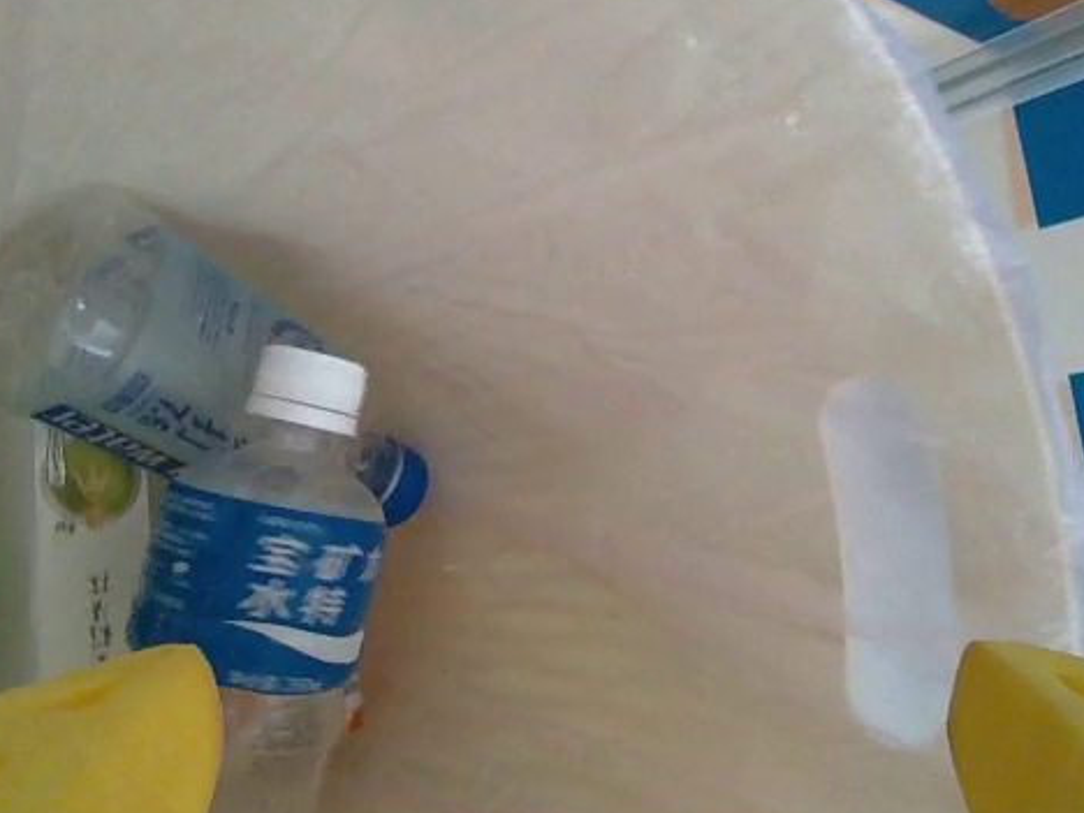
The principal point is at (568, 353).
Write the position of the bottle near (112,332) relative to the camera as x, y, z, in mm, using the axes x right, y down, z forward. (-124, -6, 246)
